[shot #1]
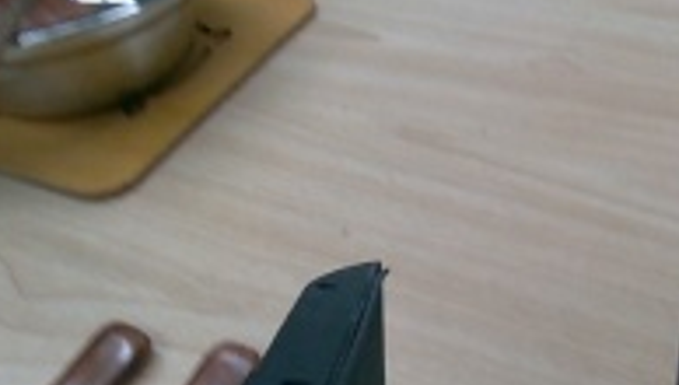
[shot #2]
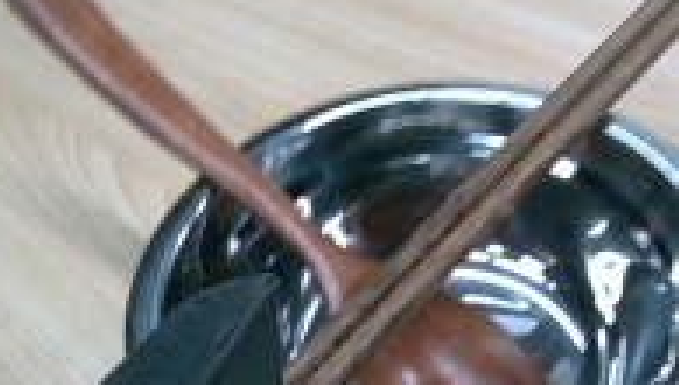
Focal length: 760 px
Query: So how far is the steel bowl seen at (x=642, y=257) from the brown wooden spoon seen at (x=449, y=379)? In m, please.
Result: 0.057 m
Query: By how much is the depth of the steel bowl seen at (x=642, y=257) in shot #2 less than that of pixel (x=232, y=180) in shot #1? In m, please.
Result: 0.087 m
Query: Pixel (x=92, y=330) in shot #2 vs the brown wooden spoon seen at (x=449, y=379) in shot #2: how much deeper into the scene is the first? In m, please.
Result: 0.069 m
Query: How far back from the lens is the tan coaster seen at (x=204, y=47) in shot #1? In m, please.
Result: 0.323 m
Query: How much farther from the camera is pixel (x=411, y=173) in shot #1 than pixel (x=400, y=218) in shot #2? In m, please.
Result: 0.038 m
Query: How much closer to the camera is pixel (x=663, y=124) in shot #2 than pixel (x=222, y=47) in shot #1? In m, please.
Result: 0.056 m
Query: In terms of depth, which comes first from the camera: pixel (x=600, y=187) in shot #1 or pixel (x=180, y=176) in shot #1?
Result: pixel (x=600, y=187) in shot #1
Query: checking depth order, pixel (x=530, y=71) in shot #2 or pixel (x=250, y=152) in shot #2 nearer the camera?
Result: pixel (x=250, y=152) in shot #2
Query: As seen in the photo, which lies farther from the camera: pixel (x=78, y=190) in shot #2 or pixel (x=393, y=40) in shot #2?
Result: pixel (x=393, y=40) in shot #2
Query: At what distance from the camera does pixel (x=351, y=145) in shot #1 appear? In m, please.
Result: 0.269 m
